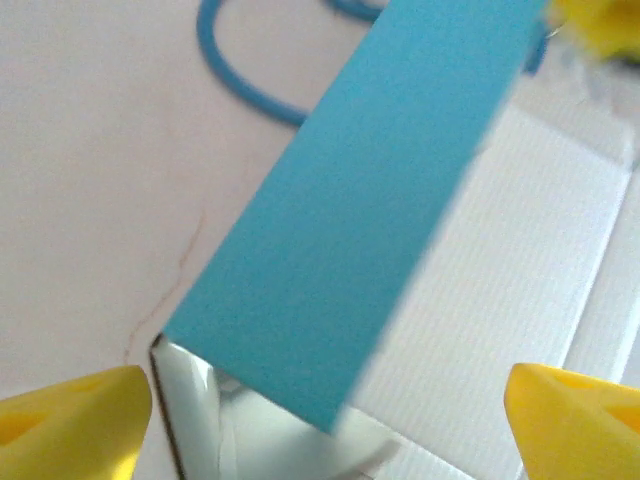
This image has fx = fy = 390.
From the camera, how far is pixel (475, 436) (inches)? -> Estimated at 7.1 in.
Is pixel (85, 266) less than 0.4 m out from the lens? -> yes
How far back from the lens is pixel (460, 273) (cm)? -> About 20.5 cm.
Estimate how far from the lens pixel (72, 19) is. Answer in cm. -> It's about 21.3 cm away.
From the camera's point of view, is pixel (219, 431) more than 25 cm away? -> no
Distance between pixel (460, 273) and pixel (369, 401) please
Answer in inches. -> About 3.1 in apart.
